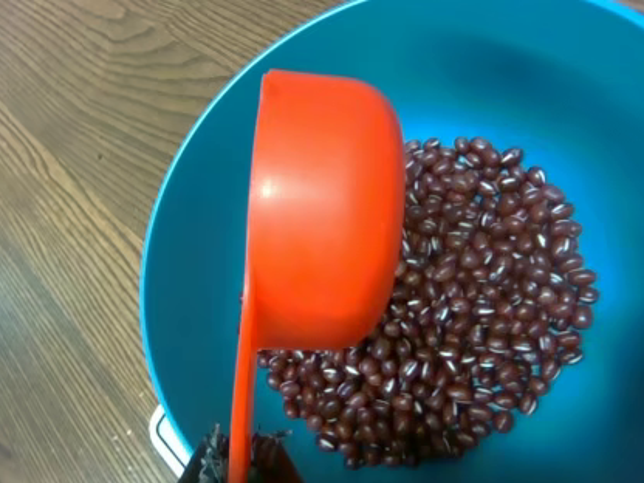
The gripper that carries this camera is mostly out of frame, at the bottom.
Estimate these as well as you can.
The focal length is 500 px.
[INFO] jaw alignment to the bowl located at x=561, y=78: 9.3 cm right, then 6.3 cm up.
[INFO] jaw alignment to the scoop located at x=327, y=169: 1.4 cm right, then 5.1 cm up.
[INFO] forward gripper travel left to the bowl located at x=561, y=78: 9.1 cm.
